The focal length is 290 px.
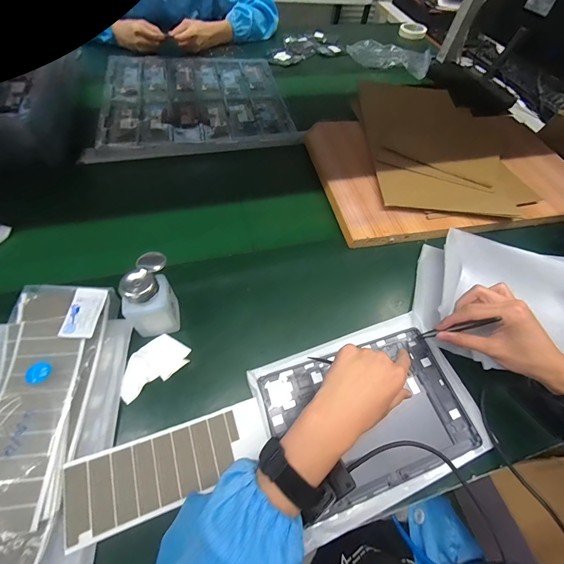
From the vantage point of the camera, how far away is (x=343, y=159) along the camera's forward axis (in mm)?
619

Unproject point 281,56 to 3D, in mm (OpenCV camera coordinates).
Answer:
(-2, -727, 922)

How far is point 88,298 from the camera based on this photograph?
0.390 meters

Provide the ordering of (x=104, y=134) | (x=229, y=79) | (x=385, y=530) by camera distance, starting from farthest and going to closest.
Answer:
(x=229, y=79) > (x=104, y=134) > (x=385, y=530)

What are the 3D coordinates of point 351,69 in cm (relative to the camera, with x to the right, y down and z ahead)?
(22.6, -69.4, 93.4)

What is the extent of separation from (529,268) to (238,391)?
478 millimetres

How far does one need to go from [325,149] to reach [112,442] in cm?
63.4

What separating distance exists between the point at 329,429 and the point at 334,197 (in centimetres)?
41.6

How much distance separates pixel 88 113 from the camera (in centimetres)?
66.3

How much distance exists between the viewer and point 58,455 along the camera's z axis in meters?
0.311

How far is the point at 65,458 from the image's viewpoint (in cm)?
31.6

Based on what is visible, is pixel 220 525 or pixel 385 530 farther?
pixel 385 530

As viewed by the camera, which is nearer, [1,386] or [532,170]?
[1,386]

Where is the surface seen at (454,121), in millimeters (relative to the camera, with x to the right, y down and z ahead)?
(442, -413, 736)

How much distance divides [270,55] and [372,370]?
41.72 inches

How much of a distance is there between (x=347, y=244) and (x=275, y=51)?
82.4 cm

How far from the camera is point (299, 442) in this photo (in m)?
0.263

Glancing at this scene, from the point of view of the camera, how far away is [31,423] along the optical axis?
314 mm

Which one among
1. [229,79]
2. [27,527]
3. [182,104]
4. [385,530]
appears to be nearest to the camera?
[27,527]

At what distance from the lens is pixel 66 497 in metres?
0.301

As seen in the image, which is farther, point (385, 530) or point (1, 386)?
point (385, 530)

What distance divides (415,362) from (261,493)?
28.2 cm

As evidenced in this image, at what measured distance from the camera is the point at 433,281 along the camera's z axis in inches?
18.56
